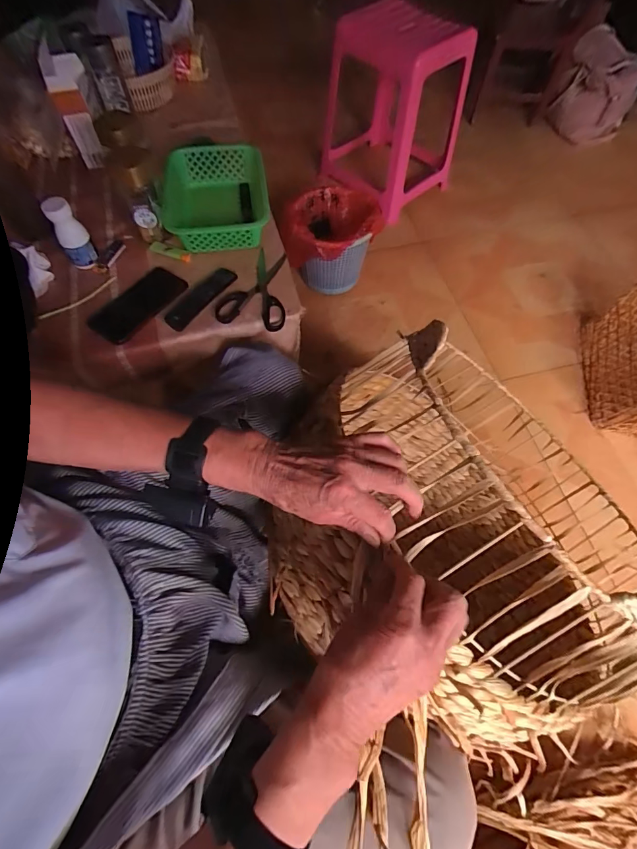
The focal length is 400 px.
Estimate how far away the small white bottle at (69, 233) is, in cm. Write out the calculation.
Opposite edges: (48, 197), (94, 267)
Physical span across the line of sight: about 14.1 cm
Apparent span = sqrt((94 - 48)^2 + (267 - 197)^2) = 84 px
Distance from the camera = focal length * physical span / apparent span = 400 * 14.1 / 84 = 67.1 cm
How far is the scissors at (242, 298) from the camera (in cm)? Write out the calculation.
Opposite edges: (263, 249), (263, 324)
Physical span across the line of sight: about 13.0 cm
Apparent span = 324 - 249 = 75 px
Distance from the camera = focal length * physical span / apparent span = 400 * 13.0 / 75 = 69.3 cm
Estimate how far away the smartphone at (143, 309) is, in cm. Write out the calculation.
Opposite edges: (100, 336), (177, 275)
Physical span across the line of sight: about 16.6 cm
Apparent span = sqrt((177 - 100)^2 + (336 - 275)^2) = 98 px
Distance from the camera = focal length * physical span / apparent span = 400 * 16.6 / 98 = 67.8 cm
